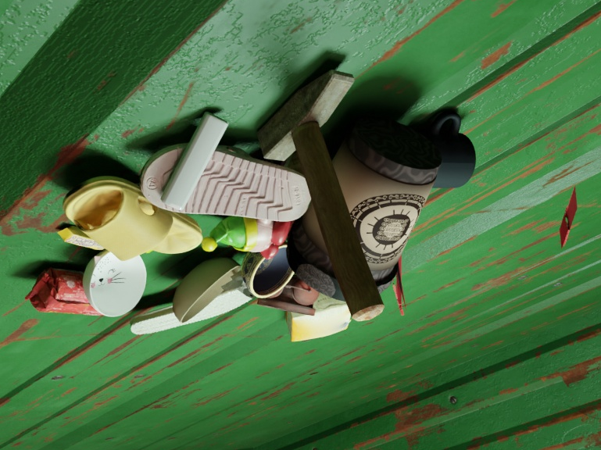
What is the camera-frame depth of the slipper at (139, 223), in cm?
100.1
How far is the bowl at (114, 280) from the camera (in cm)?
118.1
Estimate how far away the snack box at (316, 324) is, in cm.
168.3
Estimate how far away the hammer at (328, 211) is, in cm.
85.7
